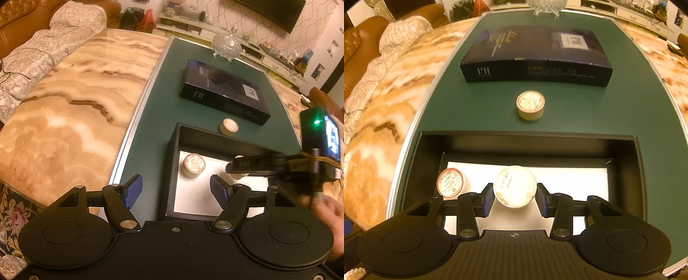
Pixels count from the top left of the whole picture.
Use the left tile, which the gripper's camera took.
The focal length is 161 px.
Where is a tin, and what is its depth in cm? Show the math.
Location: (193, 165)
Opposite edges: (188, 177), (198, 154)
Size in pixels = √((198 - 188)² + (177 - 154)²) = 25 px
Actual size ≈ 4.5 cm
Distance = focal length × actual size / size in pixels = 161 × 4.5 / 25 = 29.0 cm
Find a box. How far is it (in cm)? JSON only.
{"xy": [172, 155], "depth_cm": 25.1}
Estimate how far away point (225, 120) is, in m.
0.38
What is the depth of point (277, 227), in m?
0.05
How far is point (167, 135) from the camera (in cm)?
34.1
